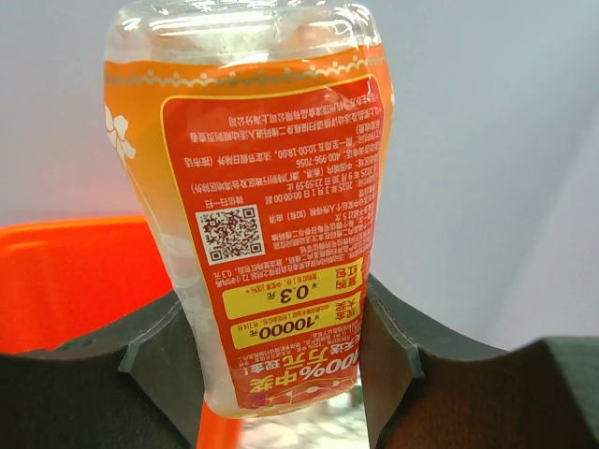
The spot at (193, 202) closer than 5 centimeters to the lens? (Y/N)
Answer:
N
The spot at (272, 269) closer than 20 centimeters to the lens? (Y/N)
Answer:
Y
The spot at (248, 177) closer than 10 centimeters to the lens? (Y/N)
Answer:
Y
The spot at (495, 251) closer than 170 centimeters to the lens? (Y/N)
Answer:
Y
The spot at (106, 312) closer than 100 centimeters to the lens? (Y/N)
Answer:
Y
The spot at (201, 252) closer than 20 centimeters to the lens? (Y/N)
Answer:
Y
